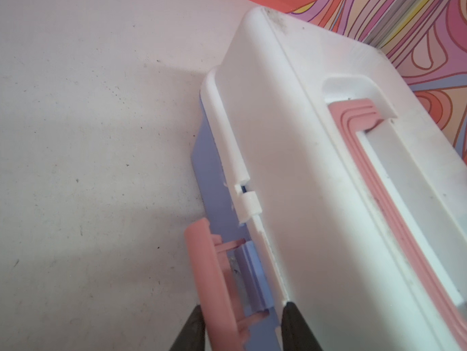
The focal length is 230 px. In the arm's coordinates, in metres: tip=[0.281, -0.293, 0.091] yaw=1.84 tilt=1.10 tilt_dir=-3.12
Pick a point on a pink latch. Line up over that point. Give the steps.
Pink latch: at (215, 295)
Spot straight below the gripper: (241, 320)
Gap right in the image ≈ -0.015 m
Gap up in the image ≈ 0.006 m
Image right, in the arm's axes = (cos(yaw), sin(yaw)) = (cos(1.84), sin(1.84)) = (-0.266, 0.964)
Image up, in the arm's axes = (-sin(yaw), cos(yaw)) = (-0.964, -0.266)
Move = gap right × image right + gap up × image up = -0.015 × (-0.266, 0.964) + 0.006 × (-0.964, -0.266) = (-0.002, -0.016) m
Target = tip + move = (0.281, -0.293) + (-0.002, -0.016) = (0.279, -0.309) m
Distance to move = √((-0.002)² + (-0.016)²) = 0.016 m
Already lined up (within 0.02 m)? 0.016 < 0.02, so yes
